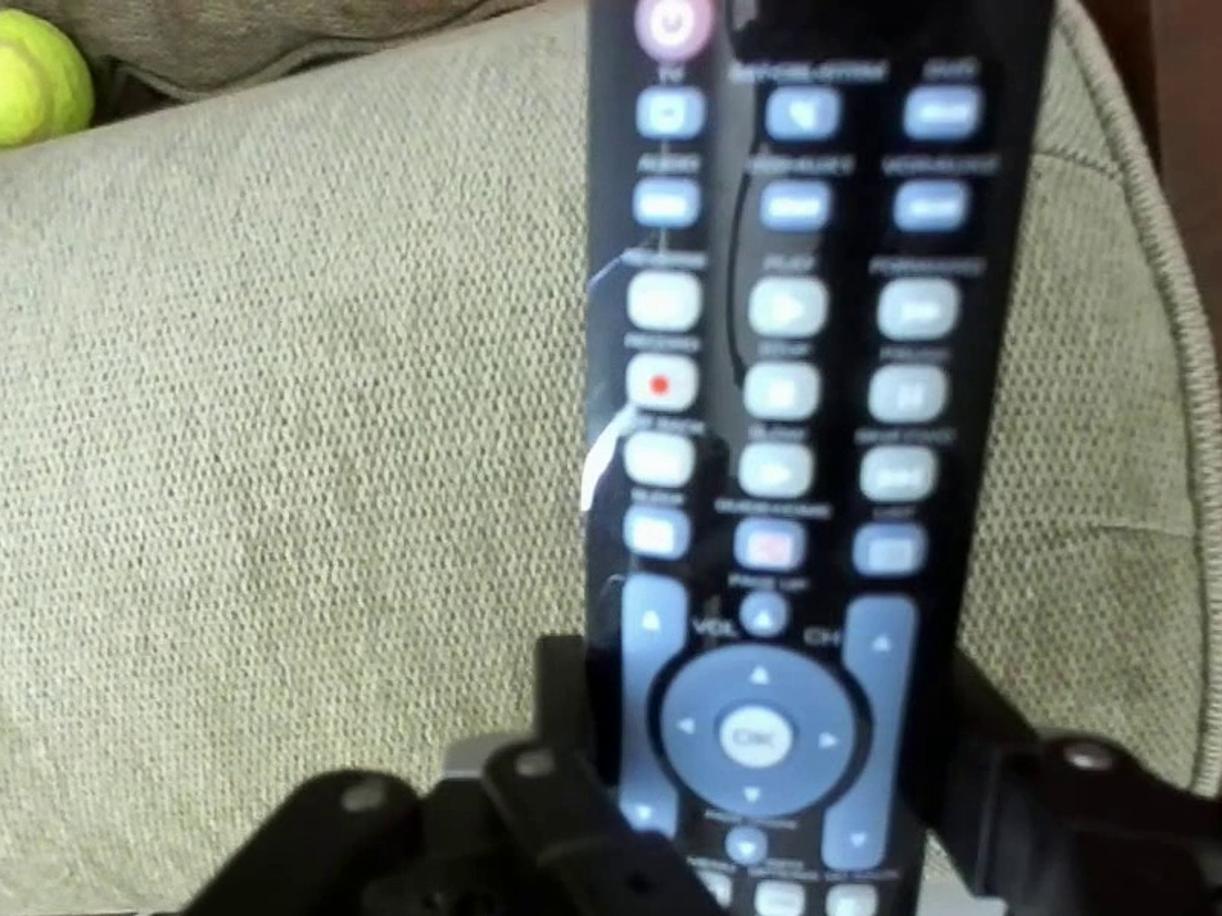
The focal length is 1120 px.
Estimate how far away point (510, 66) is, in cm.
34.8
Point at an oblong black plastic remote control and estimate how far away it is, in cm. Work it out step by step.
Position in the image: (799, 474)
Edge pixels: (586, 470), (979, 476)
Apparent size = sqrt((979 - 586)^2 + (476 - 470)^2) = 393 px
Physical size: about 4.7 cm
Depth = focal length * physical size / apparent size = 1120 * 4.7 / 393 = 13.4 cm
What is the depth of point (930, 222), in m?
0.122
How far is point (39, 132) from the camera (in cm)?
51.7
